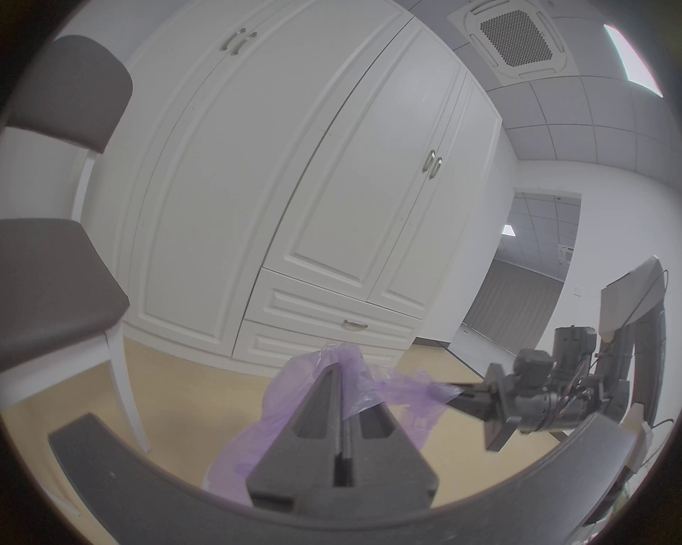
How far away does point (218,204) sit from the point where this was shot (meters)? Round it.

0.42 meters

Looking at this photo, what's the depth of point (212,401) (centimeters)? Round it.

43 centimeters

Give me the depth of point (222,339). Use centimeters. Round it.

54 centimeters

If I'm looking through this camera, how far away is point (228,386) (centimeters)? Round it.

53 centimeters

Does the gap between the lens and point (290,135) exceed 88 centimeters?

no

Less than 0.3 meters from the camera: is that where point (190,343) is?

no

